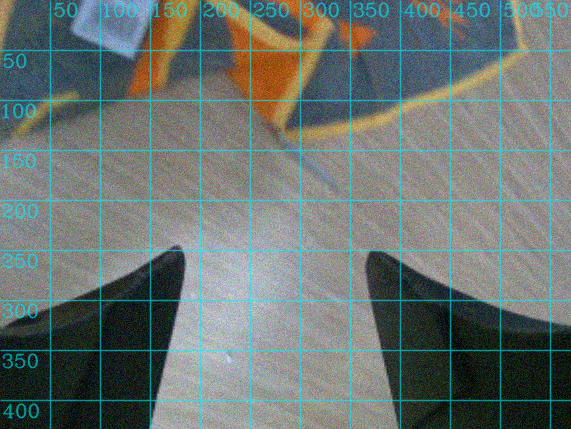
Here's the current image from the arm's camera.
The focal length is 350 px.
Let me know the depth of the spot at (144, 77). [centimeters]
20.4 centimeters

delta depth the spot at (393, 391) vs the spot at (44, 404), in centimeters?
5.5 centimeters

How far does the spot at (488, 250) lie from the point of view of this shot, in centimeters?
34.4 centimeters

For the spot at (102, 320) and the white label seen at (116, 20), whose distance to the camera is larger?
the white label seen at (116, 20)

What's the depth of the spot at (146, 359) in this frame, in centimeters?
10.7 centimeters

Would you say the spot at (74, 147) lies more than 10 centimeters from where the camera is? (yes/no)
yes

